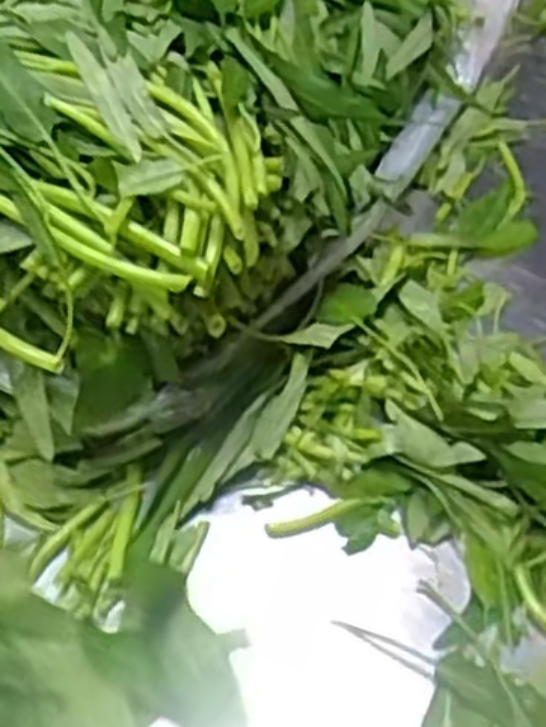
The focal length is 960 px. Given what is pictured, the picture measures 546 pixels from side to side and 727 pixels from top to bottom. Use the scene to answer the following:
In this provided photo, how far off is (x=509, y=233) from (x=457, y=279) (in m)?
0.06

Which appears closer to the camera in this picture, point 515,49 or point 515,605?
point 515,605

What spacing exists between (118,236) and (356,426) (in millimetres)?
185

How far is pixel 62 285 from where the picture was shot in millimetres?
454

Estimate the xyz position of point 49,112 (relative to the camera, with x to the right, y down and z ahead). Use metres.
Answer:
(-0.111, -0.124, 0.459)

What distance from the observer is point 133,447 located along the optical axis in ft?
1.88

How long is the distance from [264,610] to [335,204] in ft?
0.78

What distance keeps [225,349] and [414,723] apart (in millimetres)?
205

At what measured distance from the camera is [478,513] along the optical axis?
1.830 feet

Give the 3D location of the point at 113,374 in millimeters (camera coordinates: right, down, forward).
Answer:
(-82, 5, 500)

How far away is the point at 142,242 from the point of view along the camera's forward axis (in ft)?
1.51

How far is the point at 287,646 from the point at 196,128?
0.27 m

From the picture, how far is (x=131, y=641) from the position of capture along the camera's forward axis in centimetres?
50.9

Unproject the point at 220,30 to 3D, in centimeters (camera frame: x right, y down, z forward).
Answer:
(-3.4, -22.3, 62.3)

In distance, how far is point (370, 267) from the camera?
0.64 metres

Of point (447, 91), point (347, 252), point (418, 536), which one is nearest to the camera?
point (418, 536)

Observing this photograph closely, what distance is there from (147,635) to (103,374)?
0.435 ft

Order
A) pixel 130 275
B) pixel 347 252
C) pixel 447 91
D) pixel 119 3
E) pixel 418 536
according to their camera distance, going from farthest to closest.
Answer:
pixel 447 91, pixel 347 252, pixel 418 536, pixel 119 3, pixel 130 275

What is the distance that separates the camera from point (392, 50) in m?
0.71

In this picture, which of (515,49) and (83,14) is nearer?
(83,14)

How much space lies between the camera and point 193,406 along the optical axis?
552mm

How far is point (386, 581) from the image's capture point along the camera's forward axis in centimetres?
54.5

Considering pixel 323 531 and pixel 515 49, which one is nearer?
pixel 323 531
